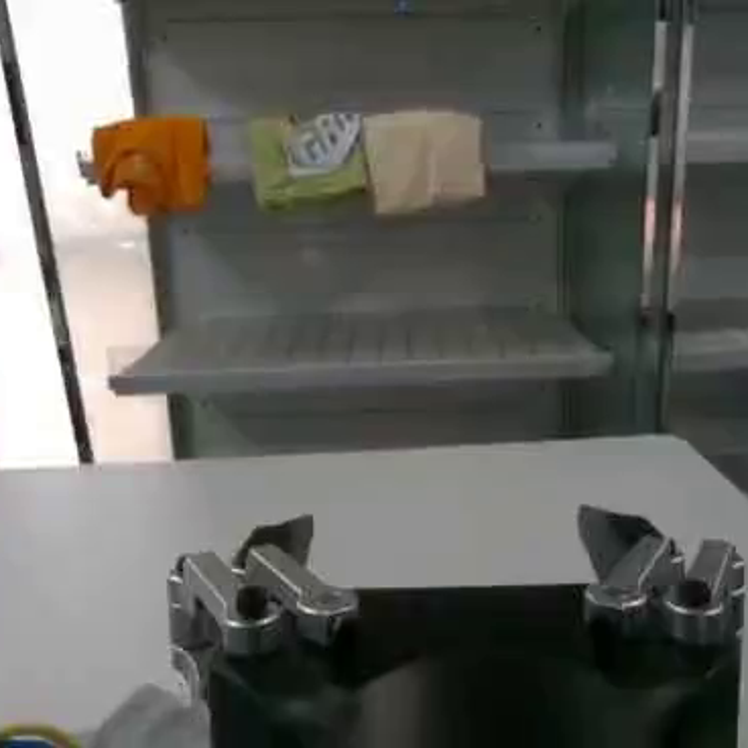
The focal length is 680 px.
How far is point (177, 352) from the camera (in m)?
1.323
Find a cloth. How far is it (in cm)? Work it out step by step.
Position in the image: (153, 149)
Opposite edges: (93, 170), (209, 162)
Size in the image = √((209 - 93)² + (170 - 162)²) = 116 px
True size ≈ 19.1 cm
Distance = focal length · true size / size in the image = 680 · 19.1 / 116 = 112.0 cm
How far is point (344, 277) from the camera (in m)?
1.536
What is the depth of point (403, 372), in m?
1.200
